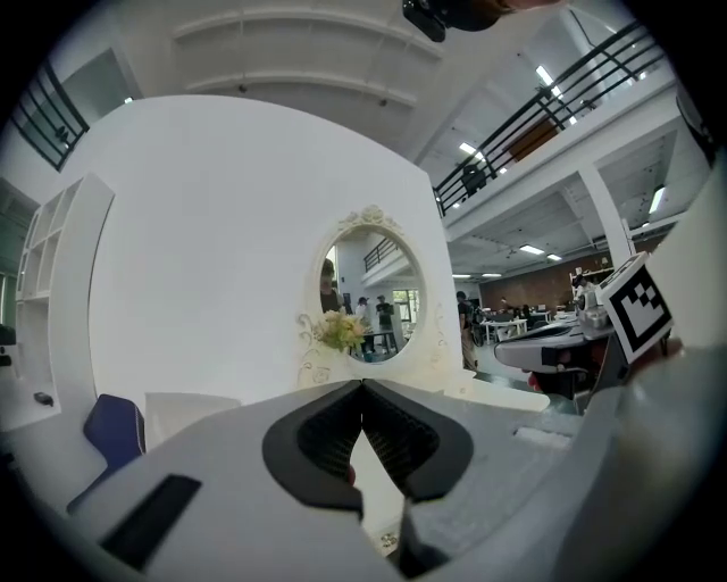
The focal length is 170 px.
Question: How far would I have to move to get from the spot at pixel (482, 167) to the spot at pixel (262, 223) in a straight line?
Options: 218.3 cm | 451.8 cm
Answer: 451.8 cm

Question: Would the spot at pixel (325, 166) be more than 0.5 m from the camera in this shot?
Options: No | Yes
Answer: Yes

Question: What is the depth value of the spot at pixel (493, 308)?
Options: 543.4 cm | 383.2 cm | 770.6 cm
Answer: 543.4 cm

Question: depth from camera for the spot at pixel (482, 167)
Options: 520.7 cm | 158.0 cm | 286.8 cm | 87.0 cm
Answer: 286.8 cm

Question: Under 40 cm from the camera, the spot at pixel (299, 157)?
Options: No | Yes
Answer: No

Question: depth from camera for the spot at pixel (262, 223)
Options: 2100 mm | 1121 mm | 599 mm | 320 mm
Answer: 599 mm

